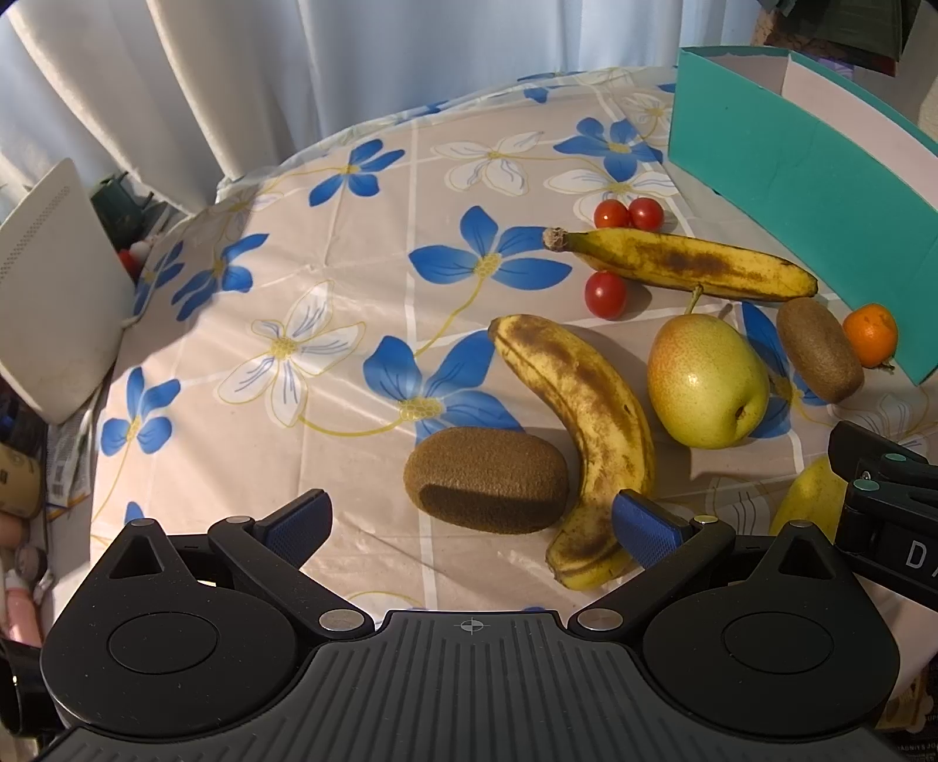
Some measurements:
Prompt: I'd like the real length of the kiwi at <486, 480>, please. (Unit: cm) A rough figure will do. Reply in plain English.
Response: In the real world, the longest dimension of the kiwi at <486, 480> is about 7 centimeters.

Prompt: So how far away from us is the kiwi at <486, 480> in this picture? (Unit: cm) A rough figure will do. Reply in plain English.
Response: Seen from the camera, the kiwi at <486, 480> lies at a depth of 17 centimeters.

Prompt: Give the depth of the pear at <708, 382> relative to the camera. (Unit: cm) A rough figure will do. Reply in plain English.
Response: From the lens, the pear at <708, 382> is about 16 centimeters away.

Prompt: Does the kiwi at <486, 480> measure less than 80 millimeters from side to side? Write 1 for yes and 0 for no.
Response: 1

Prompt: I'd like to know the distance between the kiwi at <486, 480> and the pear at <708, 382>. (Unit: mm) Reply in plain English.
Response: distance from the kiwi at <486, 480> to the pear at <708, 382> is roughly 100 millimeters

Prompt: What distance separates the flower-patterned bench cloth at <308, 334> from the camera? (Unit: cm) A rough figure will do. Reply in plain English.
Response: The depth of the flower-patterned bench cloth at <308, 334> is 28 centimeters.

